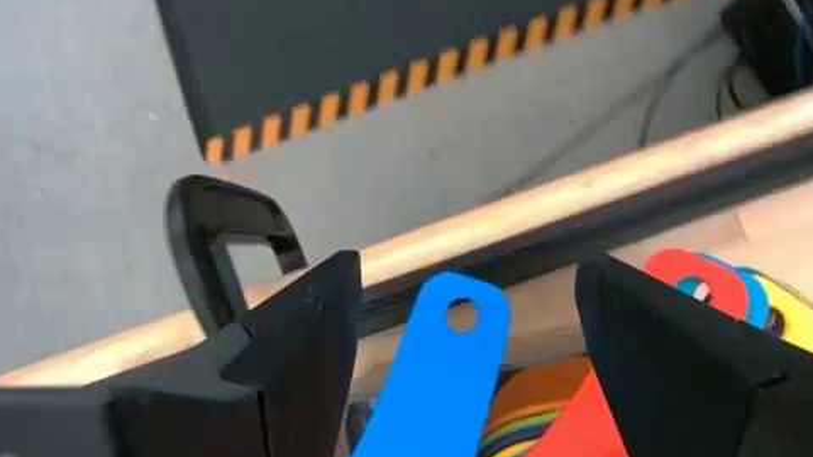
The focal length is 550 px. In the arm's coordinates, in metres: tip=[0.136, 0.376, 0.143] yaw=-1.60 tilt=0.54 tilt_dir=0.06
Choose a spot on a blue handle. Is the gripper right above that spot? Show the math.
Blue handle: pixel (437, 368)
Going straight down, the gripper lands at: (469, 285)
Gap right in the picture ≈ -0.010 m
Gap up in the picture ≈ -0.024 m
Picture right, in the arm's axes = (cos(yaw), sin(yaw)) = (cos(-1.60), sin(-1.60)) = (-0.029, -1.000)
Picture up, in the arm's axes = (-sin(yaw), cos(yaw)) = (1.000, -0.029)
Move = gap right × picture right + gap up × picture up = -0.010 × (-0.029, -1.000) + (-0.024) × (1.000, -0.029) = (-0.024, 0.011) m
New position = tip + move = (0.136, 0.376) + (-0.024, 0.011) = (0.112, 0.387) m
Distance to move = √((-0.024)² + 0.011²) = 0.026 m
Lined up (within 0.02 m)? 0.026 ≥ 0.02, so no
